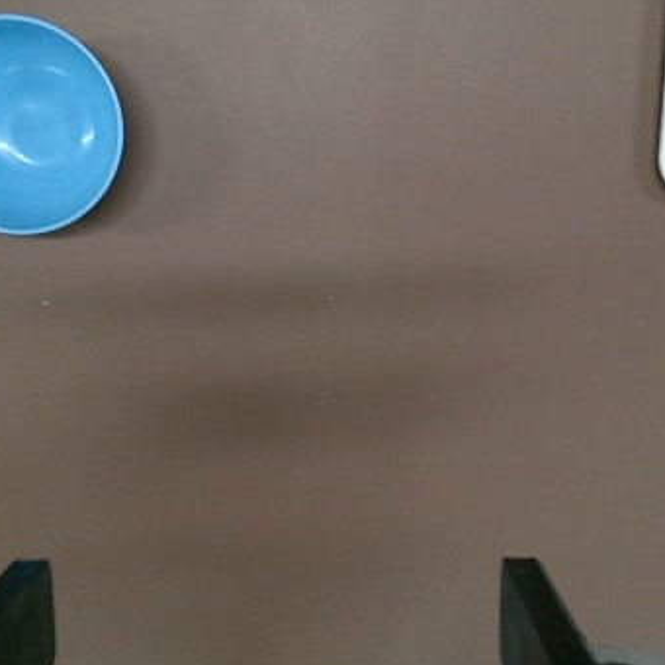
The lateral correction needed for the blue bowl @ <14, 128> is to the left.
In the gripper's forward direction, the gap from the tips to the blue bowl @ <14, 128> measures 357 millimeters.
